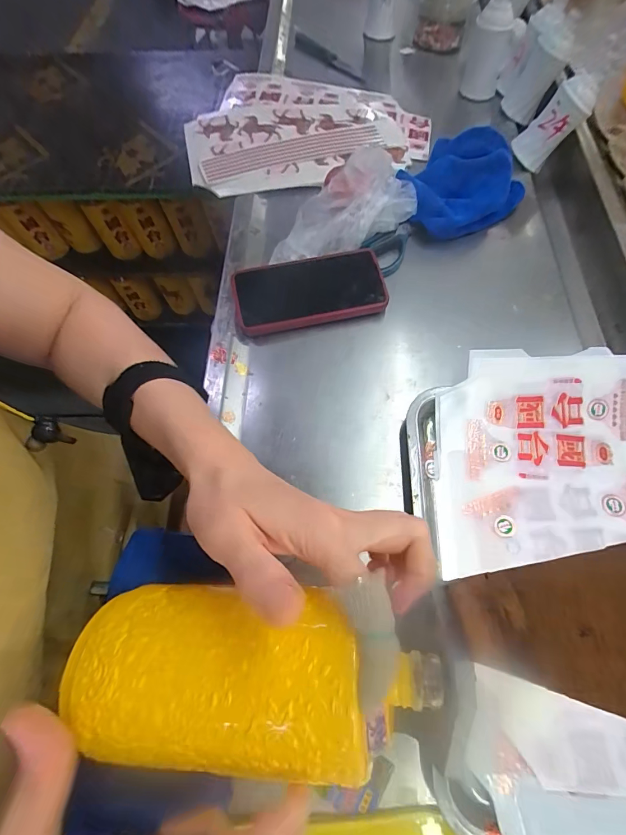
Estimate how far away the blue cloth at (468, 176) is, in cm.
48.6
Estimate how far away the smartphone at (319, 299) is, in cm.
42.5
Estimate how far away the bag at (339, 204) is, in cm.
43.1
